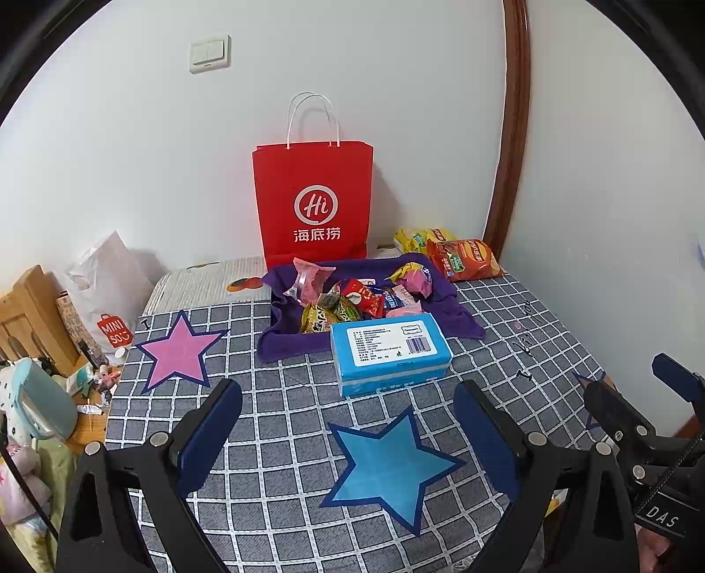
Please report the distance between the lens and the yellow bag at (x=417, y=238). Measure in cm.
63.1
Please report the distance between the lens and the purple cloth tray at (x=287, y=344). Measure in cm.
39.5
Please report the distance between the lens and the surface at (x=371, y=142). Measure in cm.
55.3
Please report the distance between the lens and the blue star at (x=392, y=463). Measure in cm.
27.7
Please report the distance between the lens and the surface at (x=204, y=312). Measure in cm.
46.6
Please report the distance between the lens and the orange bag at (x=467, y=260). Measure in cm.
57.7
